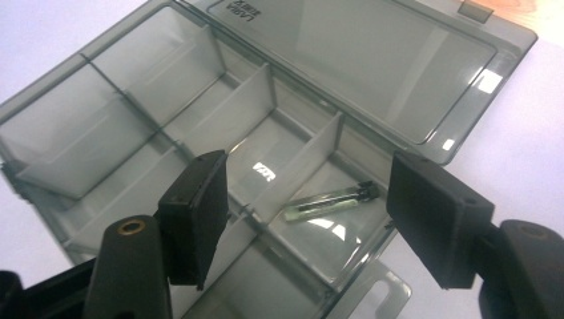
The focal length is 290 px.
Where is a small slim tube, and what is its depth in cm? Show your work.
Location: (329, 198)
Opposite edges: (283, 215), (379, 189)
Size in the image = sqrt((379 - 283)^2 + (215 - 189)^2) = 99 px
True size ≈ 5.5 cm
Depth = focal length * true size / size in the image = 290 * 5.5 / 99 = 16.1 cm
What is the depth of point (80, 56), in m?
0.17
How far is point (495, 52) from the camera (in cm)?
18.7
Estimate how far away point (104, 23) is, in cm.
24.1
